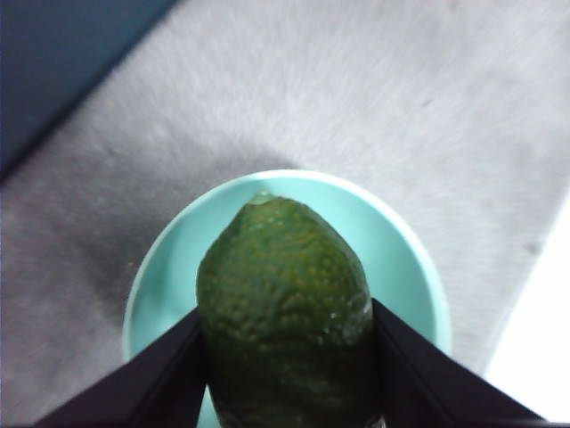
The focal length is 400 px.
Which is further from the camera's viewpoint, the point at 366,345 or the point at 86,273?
the point at 86,273

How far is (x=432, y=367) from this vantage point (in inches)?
3.23

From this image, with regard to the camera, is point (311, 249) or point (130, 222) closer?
point (311, 249)

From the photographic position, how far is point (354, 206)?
0.176 metres

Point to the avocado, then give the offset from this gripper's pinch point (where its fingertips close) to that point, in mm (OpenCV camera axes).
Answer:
(285, 308), offset (-2, -9, -35)

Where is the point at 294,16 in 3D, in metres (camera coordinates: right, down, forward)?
(0.002, -0.118, 0.242)

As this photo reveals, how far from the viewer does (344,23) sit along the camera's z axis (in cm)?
24.8

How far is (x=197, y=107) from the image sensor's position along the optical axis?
22.0cm

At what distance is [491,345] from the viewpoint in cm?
22.7

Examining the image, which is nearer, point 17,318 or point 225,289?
point 225,289

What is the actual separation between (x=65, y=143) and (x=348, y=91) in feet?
0.511

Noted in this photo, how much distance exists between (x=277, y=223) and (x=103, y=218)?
129mm

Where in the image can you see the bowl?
(170, 267)

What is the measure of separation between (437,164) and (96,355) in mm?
209

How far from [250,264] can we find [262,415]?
34 mm

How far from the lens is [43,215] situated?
19.6 cm

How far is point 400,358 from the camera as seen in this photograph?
0.289 feet

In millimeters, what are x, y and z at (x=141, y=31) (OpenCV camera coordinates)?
(-80, -98, 217)

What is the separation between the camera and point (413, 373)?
0.082m
